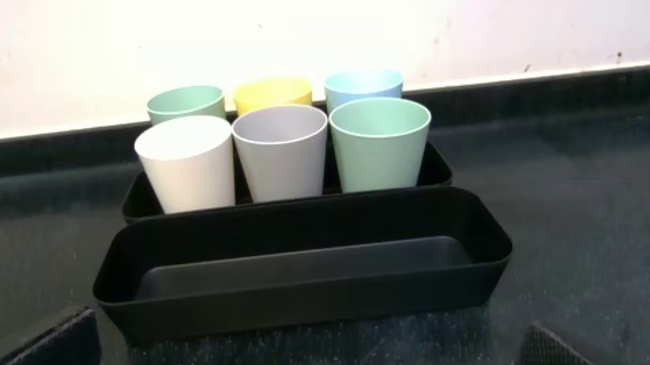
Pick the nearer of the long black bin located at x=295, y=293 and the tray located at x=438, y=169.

the long black bin

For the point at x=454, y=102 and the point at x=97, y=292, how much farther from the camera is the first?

264 mm

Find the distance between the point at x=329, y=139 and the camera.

402 mm

